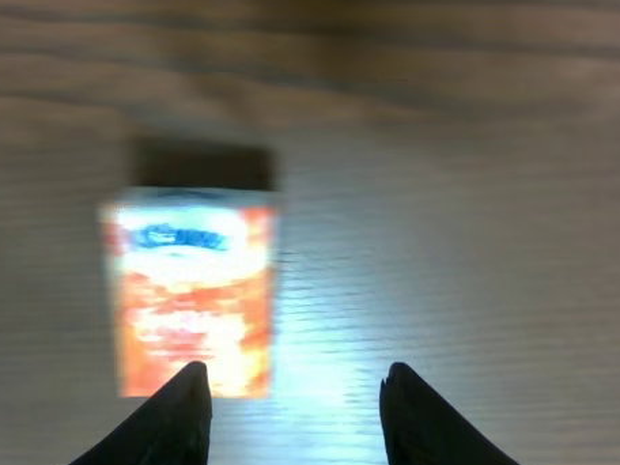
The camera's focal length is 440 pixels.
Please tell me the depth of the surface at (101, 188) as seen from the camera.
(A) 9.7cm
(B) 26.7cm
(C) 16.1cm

C

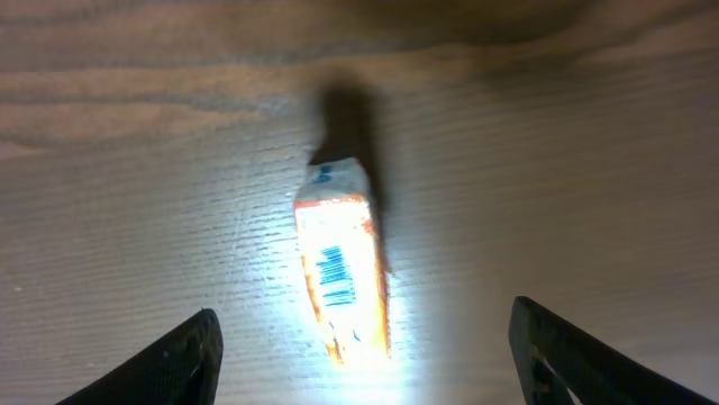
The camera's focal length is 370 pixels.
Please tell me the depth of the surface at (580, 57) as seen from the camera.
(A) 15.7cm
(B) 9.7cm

A

